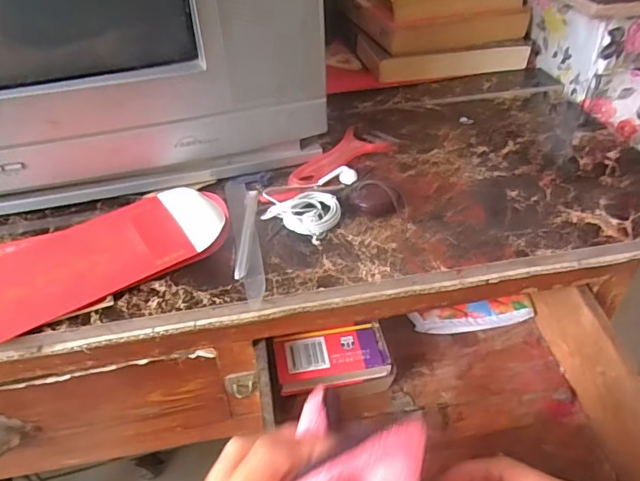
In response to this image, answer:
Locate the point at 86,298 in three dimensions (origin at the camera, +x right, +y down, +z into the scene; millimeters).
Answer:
(-157, 39, 338)

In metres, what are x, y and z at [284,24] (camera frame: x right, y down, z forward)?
(-0.027, -0.166, 0.389)

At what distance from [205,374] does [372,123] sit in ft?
1.005

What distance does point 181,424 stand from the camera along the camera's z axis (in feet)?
1.574

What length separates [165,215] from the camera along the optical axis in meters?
0.395

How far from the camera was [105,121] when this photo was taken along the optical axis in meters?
0.399

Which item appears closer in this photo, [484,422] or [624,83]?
[484,422]

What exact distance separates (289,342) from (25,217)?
0.254m

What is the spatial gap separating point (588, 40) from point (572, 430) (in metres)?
0.397

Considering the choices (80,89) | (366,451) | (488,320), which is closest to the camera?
(366,451)

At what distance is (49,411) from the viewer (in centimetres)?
43.6

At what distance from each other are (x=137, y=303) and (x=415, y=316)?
0.980 ft

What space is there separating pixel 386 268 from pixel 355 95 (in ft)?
0.942

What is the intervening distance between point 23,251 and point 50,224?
40 millimetres

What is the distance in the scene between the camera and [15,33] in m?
0.574

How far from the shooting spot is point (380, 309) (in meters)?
0.432

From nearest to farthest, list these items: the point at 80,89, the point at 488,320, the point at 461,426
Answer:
the point at 80,89
the point at 461,426
the point at 488,320

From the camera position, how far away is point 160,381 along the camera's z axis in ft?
1.435

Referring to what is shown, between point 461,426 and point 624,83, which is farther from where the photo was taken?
point 624,83

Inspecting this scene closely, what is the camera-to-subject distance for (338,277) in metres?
0.360

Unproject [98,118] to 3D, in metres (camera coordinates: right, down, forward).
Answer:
(-0.174, -0.096, 0.397)

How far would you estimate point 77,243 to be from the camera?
1.245 feet

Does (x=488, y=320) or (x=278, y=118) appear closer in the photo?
(x=278, y=118)
